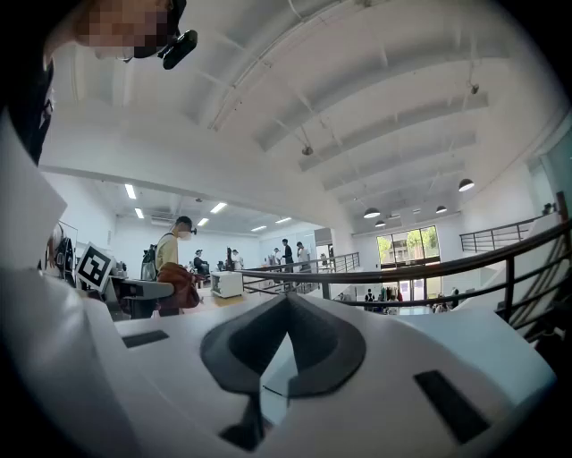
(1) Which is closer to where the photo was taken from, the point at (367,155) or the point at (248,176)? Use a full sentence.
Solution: Of the point at (367,155) and the point at (248,176), the camera is closer to the point at (248,176).
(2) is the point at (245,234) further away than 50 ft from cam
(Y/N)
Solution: N.
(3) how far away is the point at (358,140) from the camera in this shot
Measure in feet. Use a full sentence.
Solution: From where the picture was taken, the point at (358,140) is about 8.6 ft away.
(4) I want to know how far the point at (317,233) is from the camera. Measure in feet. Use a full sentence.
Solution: The distance between the lens and the point at (317,233) is 19.0 ft.
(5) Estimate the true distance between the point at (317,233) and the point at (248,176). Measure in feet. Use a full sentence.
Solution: The point at (248,176) lies at a distance from the point at (317,233) of about 13.5 ft.
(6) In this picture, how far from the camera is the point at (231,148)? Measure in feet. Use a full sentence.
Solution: In camera coordinates, the point at (231,148) has a depth of 7.3 ft.
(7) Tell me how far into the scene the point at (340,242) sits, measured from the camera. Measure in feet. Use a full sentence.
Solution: Measured from the camera, the point at (340,242) is 18.0 ft away.
